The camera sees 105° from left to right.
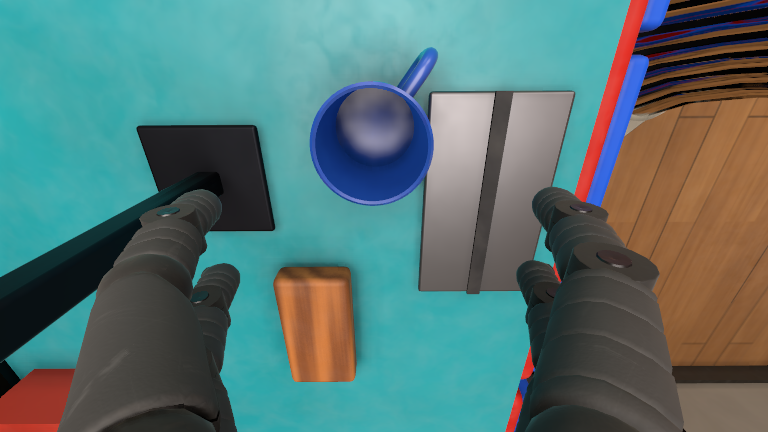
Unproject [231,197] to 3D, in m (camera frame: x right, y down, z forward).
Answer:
(-0.167, -0.020, 0.327)

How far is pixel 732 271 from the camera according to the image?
143.2cm

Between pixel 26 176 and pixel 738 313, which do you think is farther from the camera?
pixel 738 313

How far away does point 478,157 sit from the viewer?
308mm

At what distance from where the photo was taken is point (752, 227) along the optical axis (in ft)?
4.36

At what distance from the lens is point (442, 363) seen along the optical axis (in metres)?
0.45

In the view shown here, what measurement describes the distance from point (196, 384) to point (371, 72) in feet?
0.93

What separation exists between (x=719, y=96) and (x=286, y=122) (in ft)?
3.13

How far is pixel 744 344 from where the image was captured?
1646mm

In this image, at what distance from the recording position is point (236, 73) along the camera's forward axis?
281 mm

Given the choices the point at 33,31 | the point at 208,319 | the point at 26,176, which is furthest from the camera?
the point at 26,176

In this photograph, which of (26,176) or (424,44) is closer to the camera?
(424,44)

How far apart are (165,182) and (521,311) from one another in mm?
463

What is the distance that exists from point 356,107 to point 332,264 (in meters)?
0.19

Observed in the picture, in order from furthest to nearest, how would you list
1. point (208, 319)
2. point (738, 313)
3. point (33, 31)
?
point (738, 313) > point (33, 31) > point (208, 319)

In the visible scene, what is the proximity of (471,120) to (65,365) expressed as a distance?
674 mm

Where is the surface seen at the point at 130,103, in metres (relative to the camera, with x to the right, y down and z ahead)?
(-0.248, -0.110, 0.292)

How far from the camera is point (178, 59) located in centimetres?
27.6

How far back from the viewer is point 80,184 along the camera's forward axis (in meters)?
0.33

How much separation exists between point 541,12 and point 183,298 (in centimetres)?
33.1

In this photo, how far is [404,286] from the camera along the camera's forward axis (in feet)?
1.28

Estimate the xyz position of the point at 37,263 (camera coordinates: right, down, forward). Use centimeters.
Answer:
(-19.0, 2.6, 16.3)

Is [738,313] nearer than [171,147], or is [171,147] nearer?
[171,147]
